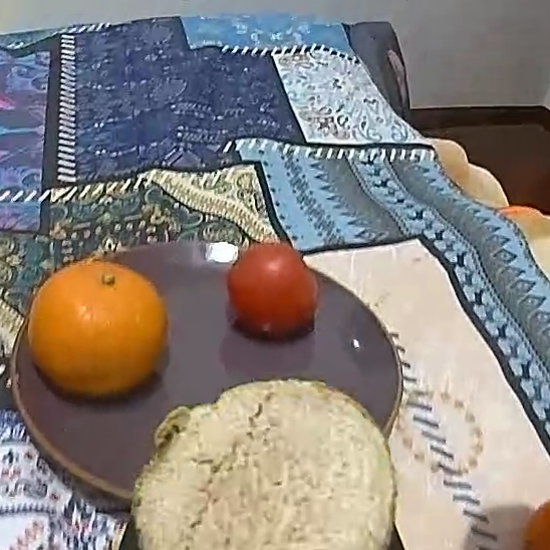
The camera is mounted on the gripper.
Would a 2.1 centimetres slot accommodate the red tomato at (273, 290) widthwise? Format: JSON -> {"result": false}
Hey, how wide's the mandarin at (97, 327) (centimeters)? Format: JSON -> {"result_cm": 6.7}
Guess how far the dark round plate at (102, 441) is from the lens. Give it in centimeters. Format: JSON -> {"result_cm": 27.3}
